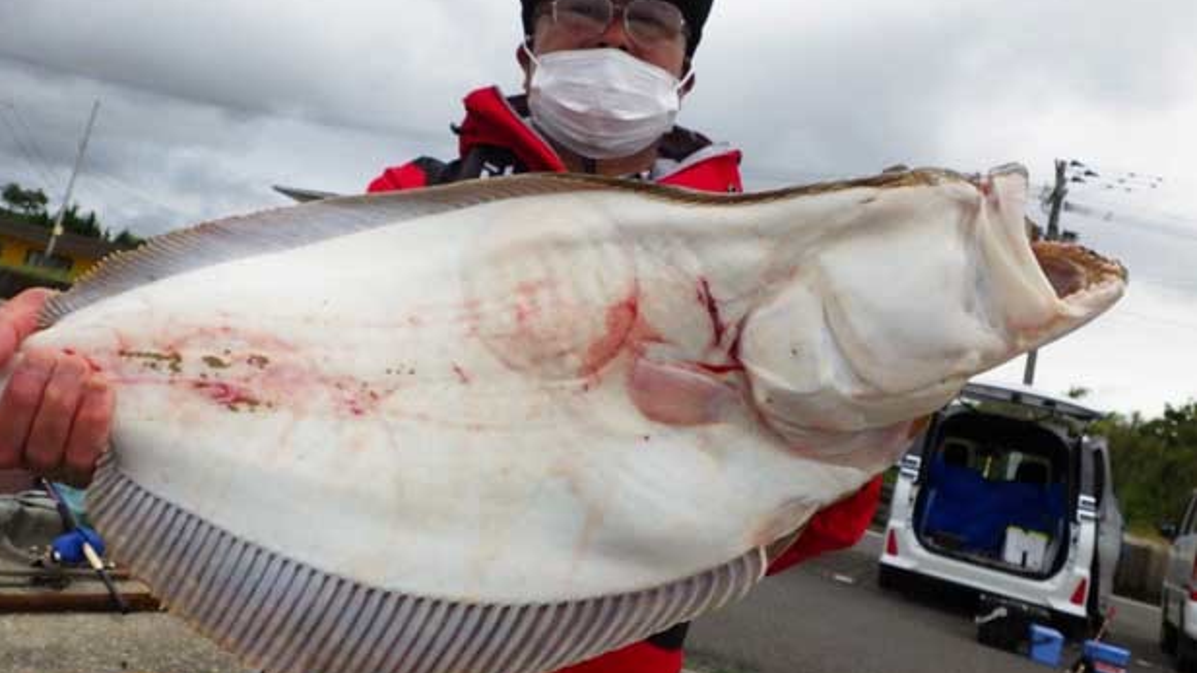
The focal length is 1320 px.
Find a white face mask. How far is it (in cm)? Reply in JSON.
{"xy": [602, 101], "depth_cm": 119.7}
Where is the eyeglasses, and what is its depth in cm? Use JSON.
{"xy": [602, 12], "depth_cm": 124.7}
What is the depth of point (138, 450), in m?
0.927
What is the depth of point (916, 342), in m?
0.872
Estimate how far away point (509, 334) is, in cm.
92.6
